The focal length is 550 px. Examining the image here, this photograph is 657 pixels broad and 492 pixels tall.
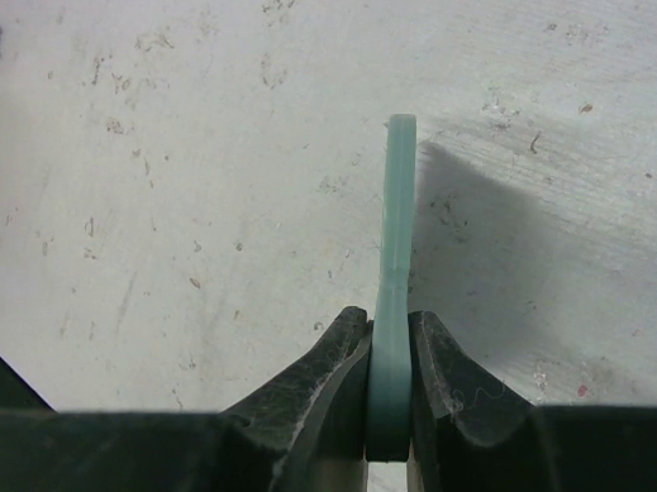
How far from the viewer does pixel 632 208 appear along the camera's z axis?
22.9 centimetres

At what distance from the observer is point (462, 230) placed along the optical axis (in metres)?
0.275

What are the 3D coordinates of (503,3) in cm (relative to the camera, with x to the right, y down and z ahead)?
(8.9, -12.3, 27.0)

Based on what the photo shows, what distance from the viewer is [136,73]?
42.7 cm

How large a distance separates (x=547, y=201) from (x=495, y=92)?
2.45 inches

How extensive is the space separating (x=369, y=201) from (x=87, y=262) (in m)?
0.251

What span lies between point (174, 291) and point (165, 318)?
20 mm

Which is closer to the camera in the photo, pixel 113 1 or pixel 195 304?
pixel 195 304

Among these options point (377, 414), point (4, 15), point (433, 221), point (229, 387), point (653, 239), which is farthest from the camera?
point (4, 15)

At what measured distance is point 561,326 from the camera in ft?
0.799

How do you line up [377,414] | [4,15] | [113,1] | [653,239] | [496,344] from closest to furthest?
1. [377,414]
2. [653,239]
3. [496,344]
4. [113,1]
5. [4,15]

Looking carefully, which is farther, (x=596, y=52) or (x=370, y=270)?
(x=370, y=270)

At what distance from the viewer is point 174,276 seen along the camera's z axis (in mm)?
391

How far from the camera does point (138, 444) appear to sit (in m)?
0.033

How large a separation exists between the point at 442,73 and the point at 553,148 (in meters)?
0.074

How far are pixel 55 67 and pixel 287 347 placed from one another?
1.072ft

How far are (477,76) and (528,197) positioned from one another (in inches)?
2.73

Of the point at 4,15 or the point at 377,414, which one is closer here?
the point at 377,414

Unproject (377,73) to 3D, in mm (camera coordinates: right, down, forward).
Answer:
(28, -97, 309)

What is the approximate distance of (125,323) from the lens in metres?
0.416

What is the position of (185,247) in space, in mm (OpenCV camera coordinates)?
(-95, 1, 386)

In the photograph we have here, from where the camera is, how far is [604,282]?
0.234 m

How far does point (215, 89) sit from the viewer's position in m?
0.379
